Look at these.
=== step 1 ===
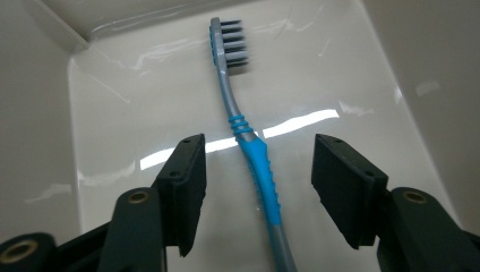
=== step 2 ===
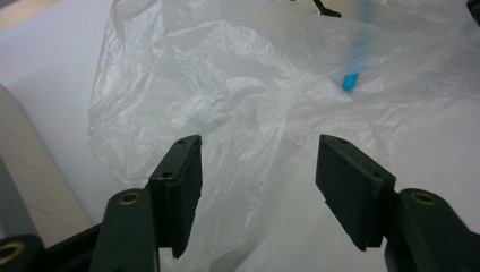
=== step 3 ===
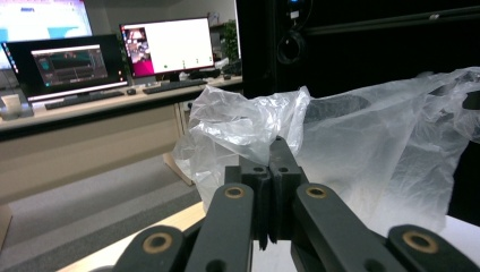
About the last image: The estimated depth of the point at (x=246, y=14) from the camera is 51 inches.
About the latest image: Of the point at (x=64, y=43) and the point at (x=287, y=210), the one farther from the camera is the point at (x=64, y=43).
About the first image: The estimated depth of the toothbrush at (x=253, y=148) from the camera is 4 inches.
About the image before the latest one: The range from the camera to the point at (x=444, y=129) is 7 inches.
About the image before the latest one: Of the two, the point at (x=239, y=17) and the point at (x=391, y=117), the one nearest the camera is the point at (x=391, y=117).
